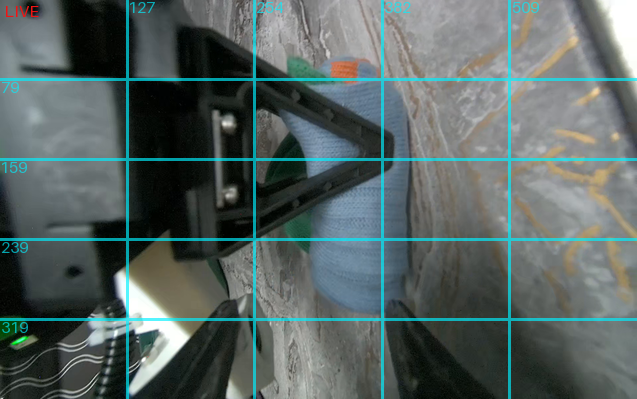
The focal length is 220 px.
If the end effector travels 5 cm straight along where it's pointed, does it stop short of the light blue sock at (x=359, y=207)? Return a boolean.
false
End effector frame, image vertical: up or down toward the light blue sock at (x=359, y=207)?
up
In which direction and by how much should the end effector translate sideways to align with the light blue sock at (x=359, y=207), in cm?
right by 2.0 cm
